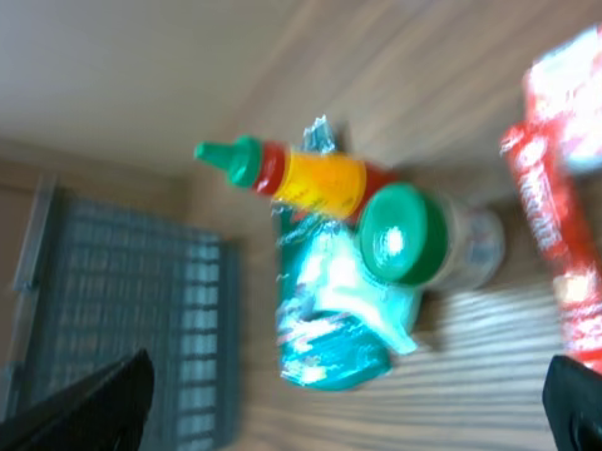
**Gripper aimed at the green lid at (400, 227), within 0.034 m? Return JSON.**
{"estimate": false}

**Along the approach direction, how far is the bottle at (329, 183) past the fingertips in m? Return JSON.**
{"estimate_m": 0.253}

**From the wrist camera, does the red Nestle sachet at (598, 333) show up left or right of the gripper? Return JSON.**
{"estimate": "right"}

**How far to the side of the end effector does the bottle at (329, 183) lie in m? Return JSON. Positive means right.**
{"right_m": -0.018}

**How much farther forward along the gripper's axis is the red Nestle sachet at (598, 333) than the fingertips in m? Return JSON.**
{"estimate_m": 0.102}

